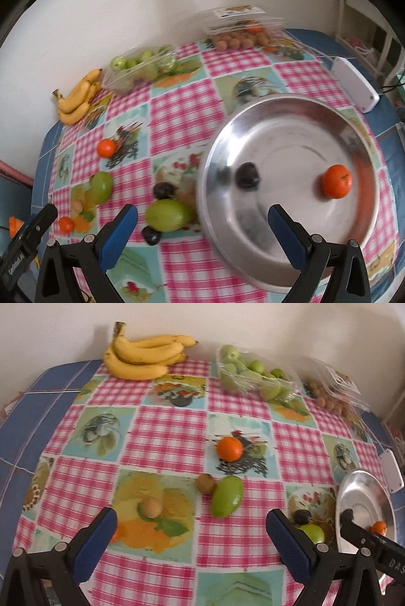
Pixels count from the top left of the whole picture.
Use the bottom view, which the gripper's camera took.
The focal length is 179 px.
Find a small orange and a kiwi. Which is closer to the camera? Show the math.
Small orange: at (229, 449), depth ≈ 24.2 cm
Kiwi: at (206, 484), depth ≈ 21.9 cm
Depths: 21.9 < 24.2
Answer: kiwi
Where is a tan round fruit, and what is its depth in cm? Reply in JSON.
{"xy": [152, 506], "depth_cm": 20.1}
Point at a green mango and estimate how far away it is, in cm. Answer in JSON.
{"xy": [227, 496], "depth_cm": 20.0}
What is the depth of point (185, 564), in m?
0.183
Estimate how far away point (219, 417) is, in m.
0.306
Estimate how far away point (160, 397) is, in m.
0.328
